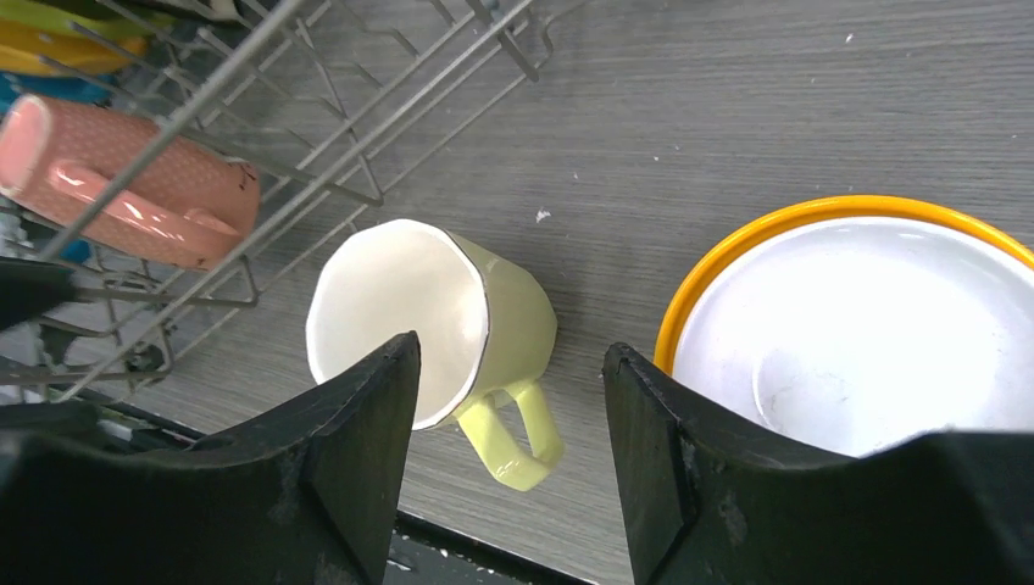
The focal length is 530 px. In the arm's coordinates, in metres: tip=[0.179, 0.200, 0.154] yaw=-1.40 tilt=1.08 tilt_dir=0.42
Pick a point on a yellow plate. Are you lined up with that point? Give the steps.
Yellow plate: at (845, 206)
Going straight down, the gripper lands at: (629, 361)
Error right in the picture ≈ 0.093 m
Error up in the picture ≈ 0.048 m
Picture right, in the arm's axes = (cos(yaw), sin(yaw)) = (cos(-1.40), sin(-1.40)) = (0.170, -0.985)
Picture up, in the arm's axes = (-sin(yaw), cos(yaw)) = (0.985, 0.170)
Move = error right · picture right + error up · picture up = 0.093 · (0.170, -0.985) + 0.048 · (0.985, 0.170) = (0.063, -0.083) m
Target = tip + move = (0.179, 0.200) + (0.063, -0.083) = (0.242, 0.117) m
Length of the move = √(0.063² + (-0.083)²) = 0.104 m
Lined up (within 0.02 m)? 0.104 ≥ 0.02, so no
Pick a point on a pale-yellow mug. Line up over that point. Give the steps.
Pale-yellow mug: at (411, 279)
Going straight down, the gripper lands at: (629, 361)
Error right in the picture ≈ -0.072 m
Error up in the picture ≈ 0.034 m
Picture right, in the arm's axes = (cos(yaw), sin(yaw)) = (cos(-1.40), sin(-1.40)) = (0.170, -0.985)
Picture up, in the arm's axes = (-sin(yaw), cos(yaw)) = (0.985, 0.170)
Move = error right · picture right + error up · picture up = -0.072 · (0.170, -0.985) + 0.034 · (0.985, 0.170) = (0.021, 0.077) m
Target = tip + move = (0.179, 0.200) + (0.021, 0.077) = (0.200, 0.277) m
Length of the move = √(0.021² + 0.077²) = 0.080 m
Lined up before moving (within 0.02 m)? 0.080 ≥ 0.02, so no
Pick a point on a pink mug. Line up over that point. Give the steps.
Pink mug: at (177, 219)
Going straight down, the gripper lands at: (629, 361)
Error right in the picture ≈ -0.197 m
Error up in the picture ≈ 0.069 m
Picture right, in the arm's axes = (cos(yaw), sin(yaw)) = (cos(-1.40), sin(-1.40)) = (0.170, -0.985)
Picture up, in the arm's axes = (-sin(yaw), cos(yaw)) = (0.985, 0.170)
Move = error right · picture right + error up · picture up = -0.197 · (0.170, -0.985) + 0.069 · (0.985, 0.170) = (0.034, 0.206) m
Target = tip + move = (0.179, 0.200) + (0.034, 0.206) = (0.213, 0.406) m
Length of the move = √(0.034² + 0.206²) = 0.209 m
Lined up before moving (within 0.02 m)? 0.209 ≥ 0.02, so no
